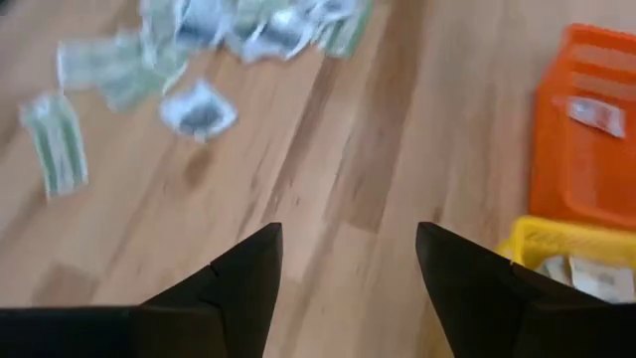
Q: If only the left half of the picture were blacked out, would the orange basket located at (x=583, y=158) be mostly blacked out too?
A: no
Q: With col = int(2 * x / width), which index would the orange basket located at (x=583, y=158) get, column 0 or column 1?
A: column 1
